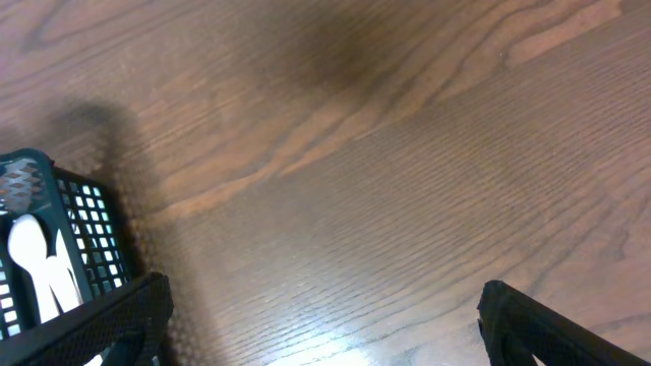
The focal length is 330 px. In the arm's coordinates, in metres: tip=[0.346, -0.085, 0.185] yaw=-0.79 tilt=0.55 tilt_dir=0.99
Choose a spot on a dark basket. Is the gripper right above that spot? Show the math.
Dark basket: at (37, 198)
Going straight down, the gripper lands at: (351, 245)
Gap right in the image ≈ -0.292 m
Gap up in the image ≈ 0.040 m
Image right, in the arm's axes = (cos(yaw), sin(yaw)) = (cos(-0.79), sin(-0.79)) = (0.704, -0.710)
Image up, in the arm's axes = (-sin(yaw), cos(yaw)) = (0.710, 0.704)
Move = gap right × image right + gap up × image up = -0.292 × (0.704, -0.710) + 0.040 × (0.710, 0.704) = (-0.177, 0.235) m
New position = tip + move = (0.346, -0.085) + (-0.177, 0.235) = (0.169, 0.150) m
Distance to move = √((-0.177)² + 0.235²) = 0.294 m
Lined up (within 0.02 m)? 0.294 ≥ 0.02, so no
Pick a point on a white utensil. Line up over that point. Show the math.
White utensil: at (27, 247)
Going straight down, the gripper lands at: (351, 245)
Gap right in the image ≈ -0.303 m
Gap up in the image ≈ -0.006 m
Image right, in the arm's axes = (cos(yaw), sin(yaw)) = (cos(-0.79), sin(-0.79)) = (0.704, -0.710)
Image up, in the arm's axes = (-sin(yaw), cos(yaw)) = (0.710, 0.704)
Move = gap right × image right + gap up × image up = -0.303 × (0.704, -0.710) + (-0.006) × (0.710, 0.704) = (-0.218, 0.211) m
New position = tip + move = (0.346, -0.085) + (-0.218, 0.211) = (0.128, 0.126) m
Distance to move = √((-0.218)² + 0.211²) = 0.303 m
Lined up already (within 0.02 m)? 0.303 ≥ 0.02, so no
